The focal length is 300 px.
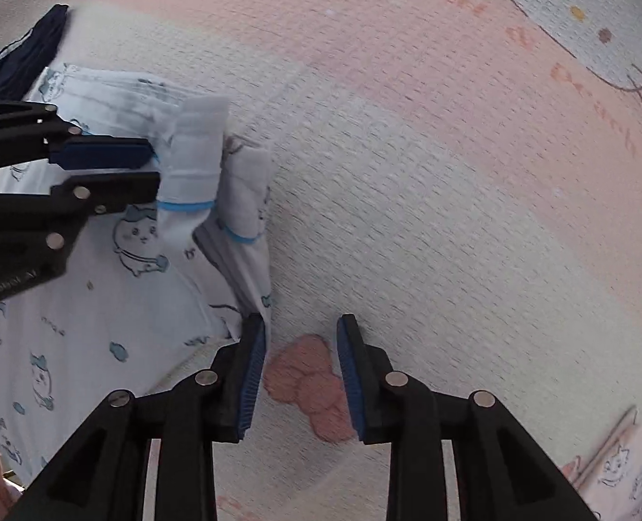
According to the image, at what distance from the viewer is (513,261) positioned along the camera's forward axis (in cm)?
12.8

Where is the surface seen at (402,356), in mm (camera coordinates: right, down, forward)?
(39, 45, 130)

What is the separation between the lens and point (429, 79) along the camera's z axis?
0.427ft

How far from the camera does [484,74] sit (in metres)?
0.13

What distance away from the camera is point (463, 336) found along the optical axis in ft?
0.42

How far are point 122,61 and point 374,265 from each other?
213 mm

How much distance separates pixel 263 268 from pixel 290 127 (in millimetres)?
68

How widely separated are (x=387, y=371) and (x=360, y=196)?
0.253 feet

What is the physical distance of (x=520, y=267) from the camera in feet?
0.42

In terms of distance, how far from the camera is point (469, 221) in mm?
129

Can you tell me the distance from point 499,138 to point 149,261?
19.7cm

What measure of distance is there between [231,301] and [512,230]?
0.470 ft

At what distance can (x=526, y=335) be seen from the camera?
128 millimetres

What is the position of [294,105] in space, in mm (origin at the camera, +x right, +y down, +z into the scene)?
(-12, -76, 131)

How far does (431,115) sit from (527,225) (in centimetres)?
7.6

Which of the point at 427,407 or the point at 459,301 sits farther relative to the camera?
the point at 459,301

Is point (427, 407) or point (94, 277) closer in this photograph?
point (427, 407)

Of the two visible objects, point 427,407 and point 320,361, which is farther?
point 320,361

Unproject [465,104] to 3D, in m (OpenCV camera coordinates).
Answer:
(0.079, -0.083, 0.129)

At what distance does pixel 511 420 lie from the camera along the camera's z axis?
60 millimetres

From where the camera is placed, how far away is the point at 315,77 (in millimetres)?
131
